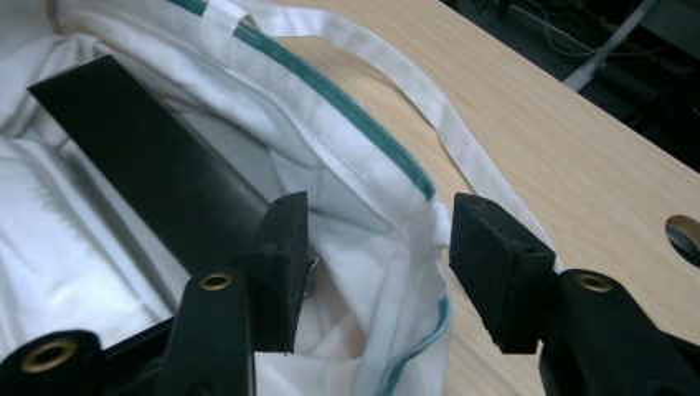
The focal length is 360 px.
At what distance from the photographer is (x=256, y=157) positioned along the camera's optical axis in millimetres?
263

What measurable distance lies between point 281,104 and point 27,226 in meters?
0.146

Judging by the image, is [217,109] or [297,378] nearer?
[297,378]

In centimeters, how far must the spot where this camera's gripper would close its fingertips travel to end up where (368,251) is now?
8.8

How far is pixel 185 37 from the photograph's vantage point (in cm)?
22.3

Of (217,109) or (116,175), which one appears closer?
(116,175)

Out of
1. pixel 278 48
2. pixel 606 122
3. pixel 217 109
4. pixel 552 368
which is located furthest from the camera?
pixel 606 122

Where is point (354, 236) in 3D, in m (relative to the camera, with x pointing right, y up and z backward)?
(0.003, -0.022, -0.200)

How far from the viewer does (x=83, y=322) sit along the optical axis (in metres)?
0.177

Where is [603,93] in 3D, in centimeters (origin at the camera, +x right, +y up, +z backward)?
(99.9, 41.1, -140.0)

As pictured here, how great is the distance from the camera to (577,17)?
5.458 ft

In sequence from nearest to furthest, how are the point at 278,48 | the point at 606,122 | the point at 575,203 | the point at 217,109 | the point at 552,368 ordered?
1. the point at 552,368
2. the point at 278,48
3. the point at 217,109
4. the point at 575,203
5. the point at 606,122

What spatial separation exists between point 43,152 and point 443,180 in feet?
0.885

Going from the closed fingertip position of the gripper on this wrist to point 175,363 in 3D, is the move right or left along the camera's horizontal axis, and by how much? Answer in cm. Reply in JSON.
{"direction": "left", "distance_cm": 3.3}

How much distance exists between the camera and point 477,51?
14.83 inches

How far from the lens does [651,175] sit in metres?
0.326

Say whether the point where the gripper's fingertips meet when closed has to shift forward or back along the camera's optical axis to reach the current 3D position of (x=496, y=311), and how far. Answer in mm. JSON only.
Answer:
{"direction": "back", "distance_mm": 35}

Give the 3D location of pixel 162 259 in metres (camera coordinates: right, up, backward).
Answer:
(-0.112, -0.038, -0.215)

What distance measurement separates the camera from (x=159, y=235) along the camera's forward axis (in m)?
0.170

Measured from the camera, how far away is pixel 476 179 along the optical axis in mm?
277

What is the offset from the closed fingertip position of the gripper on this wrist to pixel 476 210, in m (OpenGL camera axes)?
(0.023, 0.003, 0.023)

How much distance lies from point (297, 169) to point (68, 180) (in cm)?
13.7

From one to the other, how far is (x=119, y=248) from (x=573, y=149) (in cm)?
36.4

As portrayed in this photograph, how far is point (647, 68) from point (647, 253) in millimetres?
1734

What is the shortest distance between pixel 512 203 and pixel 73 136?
0.274 metres

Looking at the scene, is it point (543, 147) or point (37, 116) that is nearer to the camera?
point (37, 116)

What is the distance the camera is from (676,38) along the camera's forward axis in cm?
117.4
